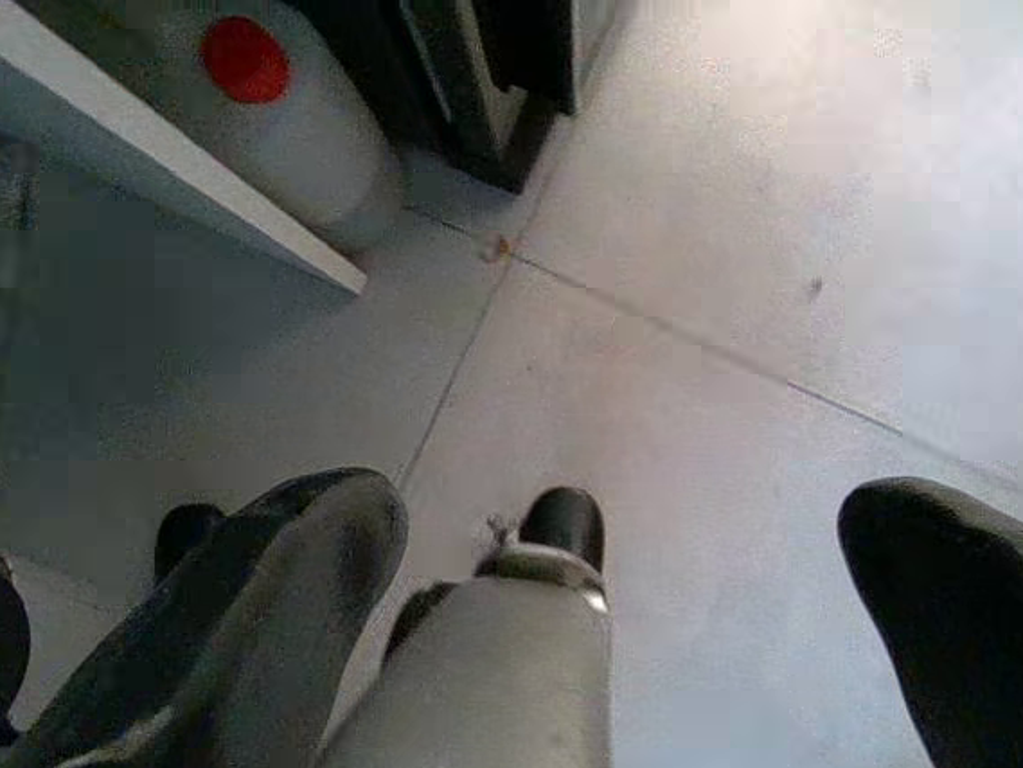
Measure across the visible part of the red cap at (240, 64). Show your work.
Real size: about 3.9 cm
Opposite edges: (213, 78), (279, 45)
Apparent size = sqrt((279 - 213)^2 + (78 - 45)^2) = 74 px
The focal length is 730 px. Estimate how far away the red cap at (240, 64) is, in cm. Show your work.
Depth = focal length * real size / apparent size = 730 * 3.9 / 74 = 38.5 cm
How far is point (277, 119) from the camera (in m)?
0.43
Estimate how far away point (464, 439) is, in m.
0.63
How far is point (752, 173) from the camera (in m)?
0.61
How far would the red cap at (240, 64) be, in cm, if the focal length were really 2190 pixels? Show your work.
Depth = focal length * real size / apparent size = 2190 * 3.9 / 74 = 115.4 cm
